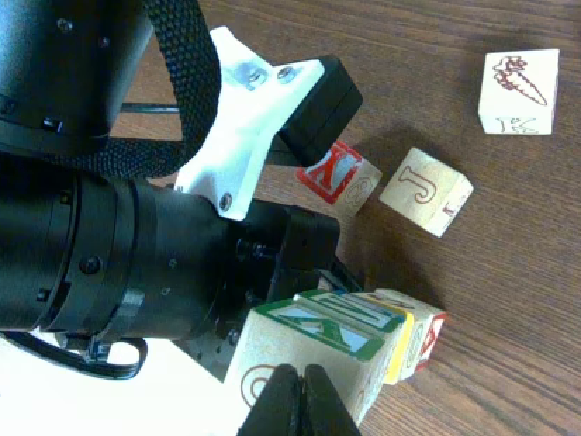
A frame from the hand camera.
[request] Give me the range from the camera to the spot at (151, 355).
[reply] That's 12.6 in.
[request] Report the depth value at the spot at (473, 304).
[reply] It's roughly 8.8 in from the lens.
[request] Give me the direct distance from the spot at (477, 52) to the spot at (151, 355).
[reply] My estimate is 11.1 in.
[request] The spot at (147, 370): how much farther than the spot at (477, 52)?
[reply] It's 3.0 in deeper.
